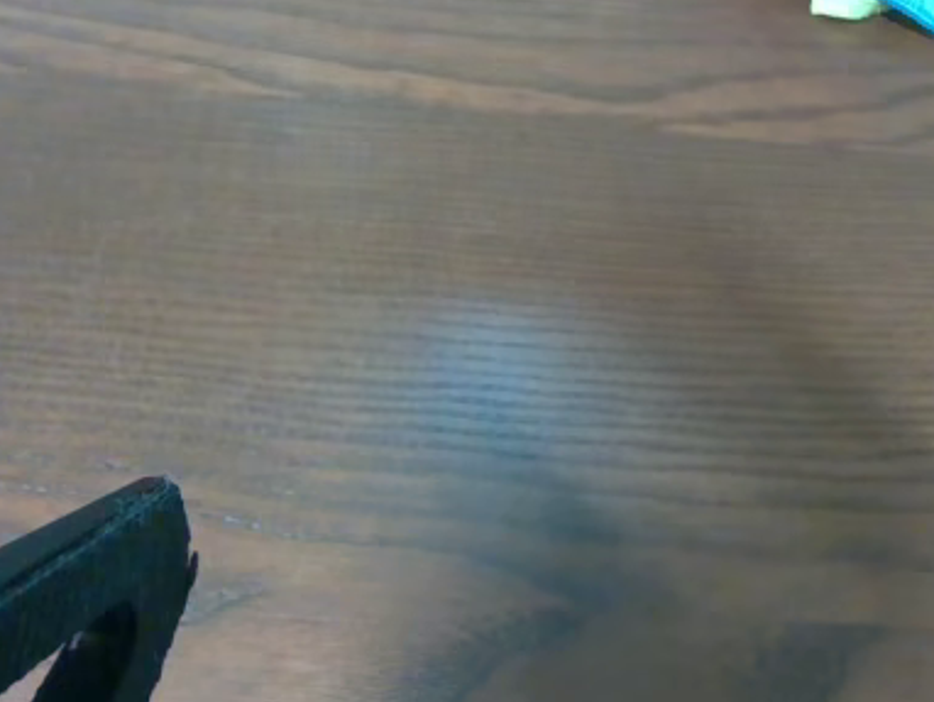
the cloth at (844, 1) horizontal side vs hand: Right
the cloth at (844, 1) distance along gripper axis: 30.8 cm
